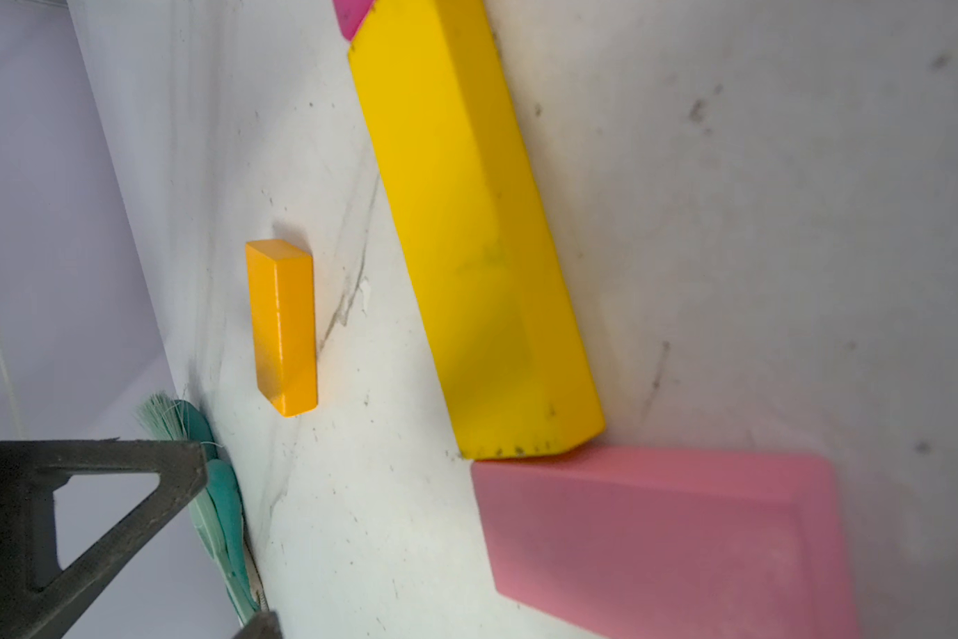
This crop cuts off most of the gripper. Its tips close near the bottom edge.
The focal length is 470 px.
Operator: Which way and how far, on each of its three axes, should the hand travel to reach the pink block @ <669, 557>? I need it in cm. A rough figure will do.
Robot: 3 cm right, 3 cm up and 1 cm back to reach the pink block @ <669, 557>.
